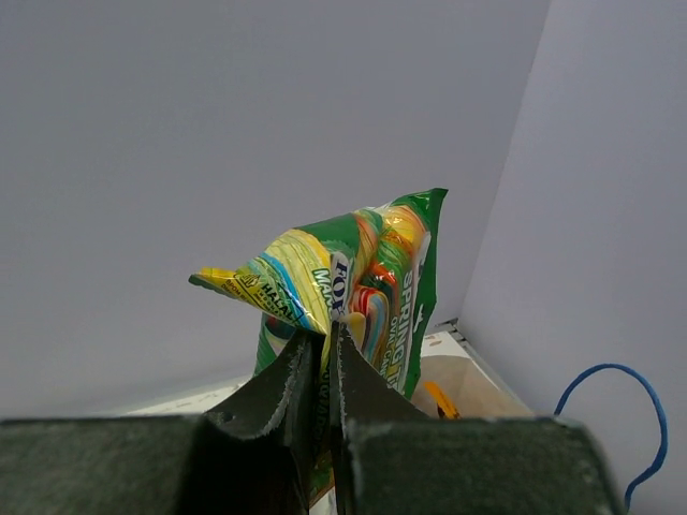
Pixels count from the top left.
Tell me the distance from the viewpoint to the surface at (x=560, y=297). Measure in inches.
approx. 27 in
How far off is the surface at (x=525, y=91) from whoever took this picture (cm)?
approx. 70 cm
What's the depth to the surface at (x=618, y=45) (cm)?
approx. 56 cm
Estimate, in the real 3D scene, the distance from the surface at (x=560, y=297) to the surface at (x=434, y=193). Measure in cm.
approx. 58 cm
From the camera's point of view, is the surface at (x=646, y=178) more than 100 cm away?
no
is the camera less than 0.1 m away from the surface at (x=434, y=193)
no
